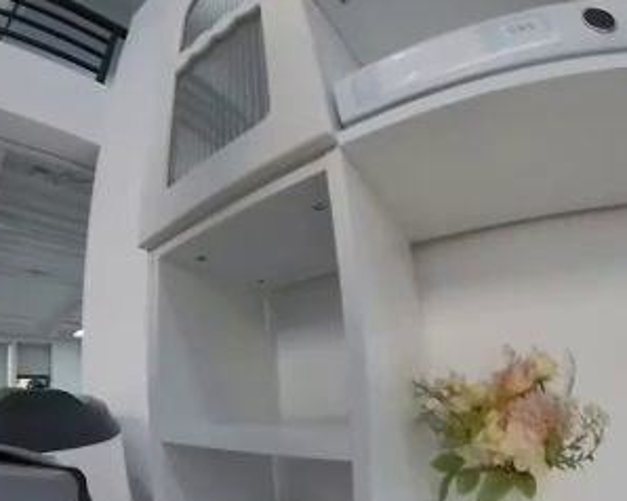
What is the depth value of point <373, 243>, in mm? -> 303 mm
Can you tell how far point <76, 481> is from the camera, in mm? -> 108 mm
Which one's nearer, point <287, 342> or point <457, 268>? -> Point <457, 268>
Would you say point <95, 224> sits under 520 mm away from the camera? -> No
Can you estimate how far point <93, 371> is from point <106, 344>, in mm? -> 172 mm
Roughly how far is point <76, 481> from point <95, 224> in the actual scene, in mm? -> 1453 mm
